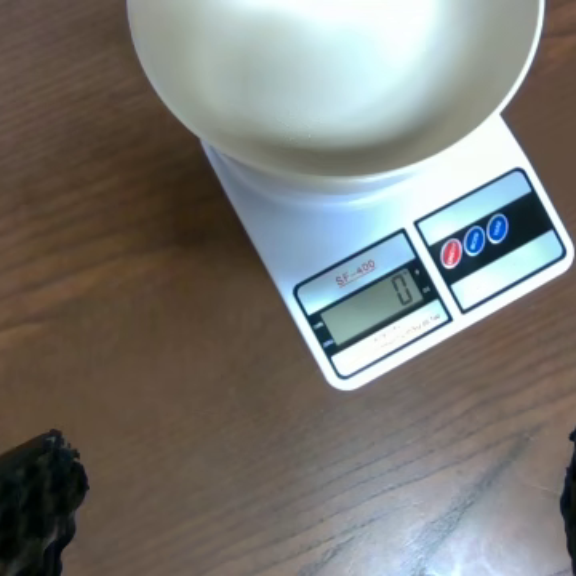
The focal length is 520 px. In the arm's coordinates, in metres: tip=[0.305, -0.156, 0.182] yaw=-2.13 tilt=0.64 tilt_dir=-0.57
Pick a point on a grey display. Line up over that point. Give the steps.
Grey display: at (392, 295)
Going straight down, the gripper lands at: (321, 415)
Gap right in the image: about 0.036 m
Gap up in the image: about 0.063 m
Image right, in the arm's axes = (cos(yaw), sin(yaw)) = (cos(-2.13), sin(-2.13)) = (-0.531, -0.848)
Image up, in the arm's axes = (-sin(yaw), cos(yaw)) = (0.848, -0.531)
Move = gap right * image right + gap up * image up = 0.036 * (-0.531, -0.848) + 0.063 * (0.848, -0.531) = (0.034, -0.064) m
New position = tip + move = (0.305, -0.156) + (0.034, -0.064) = (0.339, -0.220) m
Length of the move = sqrt(0.034^2 + (-0.064)^2) = 0.072 m
Lined up before moving (within 0.02 m)? 0.072 >= 0.02, so no
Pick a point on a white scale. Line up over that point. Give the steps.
White scale: at (399, 261)
Going straight down, the gripper lands at: (321, 415)
Gap right in the image: about 0.039 m
Gap up in the image: about 0.080 m
Image right, in the arm's axes = (cos(yaw), sin(yaw)) = (cos(-2.13), sin(-2.13)) = (-0.531, -0.848)
Image up, in the arm's axes = (-sin(yaw), cos(yaw)) = (0.848, -0.531)
Move = gap right * image right + gap up * image up = 0.039 * (-0.531, -0.848) + 0.080 * (0.848, -0.531) = (0.047, -0.076) m
New position = tip + move = (0.305, -0.156) + (0.047, -0.076) = (0.352, -0.232) m
Length of the move = sqrt(0.047^2 + (-0.076)^2) = 0.089 m
Lined up before moving (within 0.02 m)? 0.089 >= 0.02, so no
